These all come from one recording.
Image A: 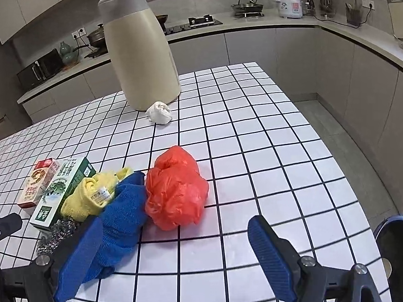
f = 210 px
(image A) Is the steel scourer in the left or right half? Left
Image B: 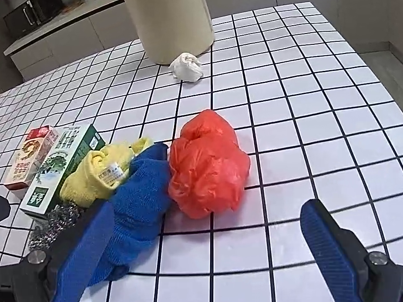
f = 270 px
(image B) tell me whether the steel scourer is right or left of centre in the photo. Left
